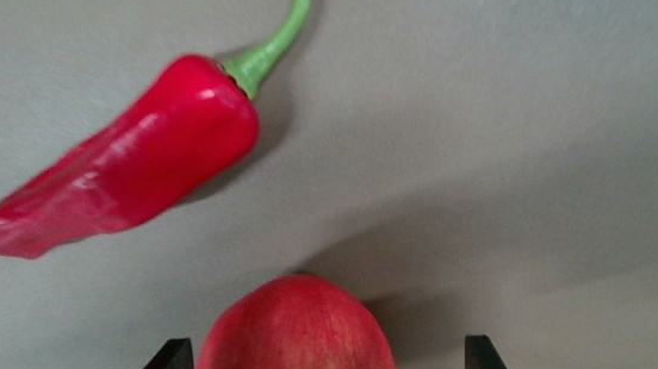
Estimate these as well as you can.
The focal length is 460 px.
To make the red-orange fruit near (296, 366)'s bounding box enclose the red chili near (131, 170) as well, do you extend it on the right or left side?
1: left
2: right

1: left

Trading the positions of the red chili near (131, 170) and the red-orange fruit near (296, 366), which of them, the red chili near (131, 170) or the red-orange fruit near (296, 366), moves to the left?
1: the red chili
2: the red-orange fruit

2: the red-orange fruit

